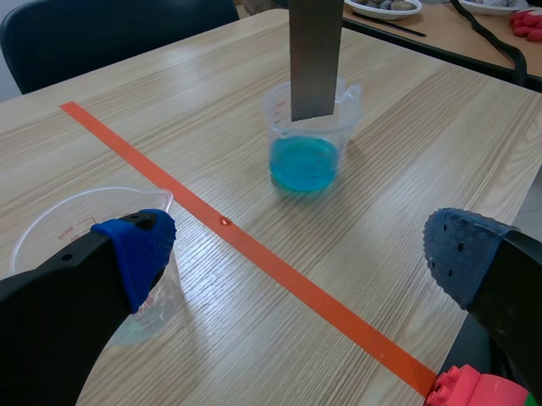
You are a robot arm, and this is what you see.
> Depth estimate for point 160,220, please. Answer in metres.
0.103m
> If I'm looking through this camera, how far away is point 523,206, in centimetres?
36.6cm
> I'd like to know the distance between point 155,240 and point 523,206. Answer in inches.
16.2in
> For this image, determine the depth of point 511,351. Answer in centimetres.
8.1cm
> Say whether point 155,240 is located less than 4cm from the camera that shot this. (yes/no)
No
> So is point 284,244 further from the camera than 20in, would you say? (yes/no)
No
